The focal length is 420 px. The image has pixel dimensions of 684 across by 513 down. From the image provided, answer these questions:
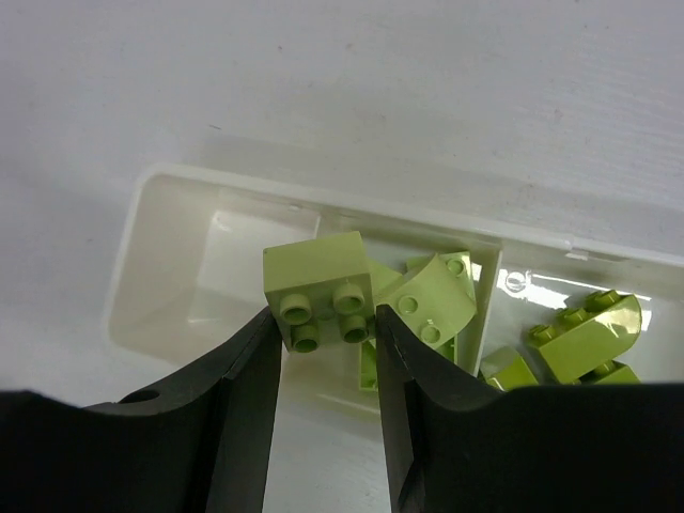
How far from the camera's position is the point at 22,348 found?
285mm

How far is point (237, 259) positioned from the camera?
0.835 feet

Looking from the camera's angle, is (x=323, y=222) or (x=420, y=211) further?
(x=420, y=211)

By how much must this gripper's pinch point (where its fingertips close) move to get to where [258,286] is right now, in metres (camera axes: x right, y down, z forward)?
(-0.046, -0.003, 0.101)

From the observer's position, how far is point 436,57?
9.58 inches

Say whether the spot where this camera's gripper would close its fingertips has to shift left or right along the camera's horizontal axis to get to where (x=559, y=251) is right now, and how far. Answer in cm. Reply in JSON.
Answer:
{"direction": "right", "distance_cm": 9.2}

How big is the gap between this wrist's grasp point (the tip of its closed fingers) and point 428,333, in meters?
0.053

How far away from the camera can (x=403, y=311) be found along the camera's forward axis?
180mm

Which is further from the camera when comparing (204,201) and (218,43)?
(218,43)

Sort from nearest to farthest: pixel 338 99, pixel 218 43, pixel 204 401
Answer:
pixel 204 401, pixel 338 99, pixel 218 43

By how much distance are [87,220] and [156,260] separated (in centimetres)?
9.9

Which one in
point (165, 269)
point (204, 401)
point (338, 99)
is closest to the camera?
point (204, 401)

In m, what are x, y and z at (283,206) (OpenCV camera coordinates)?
(-0.033, -0.029, 0.229)

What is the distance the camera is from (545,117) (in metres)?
0.228

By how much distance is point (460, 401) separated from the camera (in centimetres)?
6.7

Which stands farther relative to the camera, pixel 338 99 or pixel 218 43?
pixel 218 43

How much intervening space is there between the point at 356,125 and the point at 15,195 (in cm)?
24.9

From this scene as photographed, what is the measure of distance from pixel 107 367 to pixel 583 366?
272 mm

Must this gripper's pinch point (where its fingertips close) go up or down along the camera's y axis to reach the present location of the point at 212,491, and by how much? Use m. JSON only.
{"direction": "down", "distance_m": 0.019}

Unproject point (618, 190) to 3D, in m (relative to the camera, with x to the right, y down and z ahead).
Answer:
(0.142, -0.036, 0.217)

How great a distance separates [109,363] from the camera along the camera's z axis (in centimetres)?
27.0

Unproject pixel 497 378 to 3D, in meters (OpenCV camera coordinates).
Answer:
(0.064, 0.050, 0.175)

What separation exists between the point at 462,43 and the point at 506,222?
0.108m

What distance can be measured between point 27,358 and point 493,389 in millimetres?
322

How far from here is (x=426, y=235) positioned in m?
0.194

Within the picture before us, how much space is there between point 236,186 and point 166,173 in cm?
3.8

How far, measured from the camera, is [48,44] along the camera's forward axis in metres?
0.304
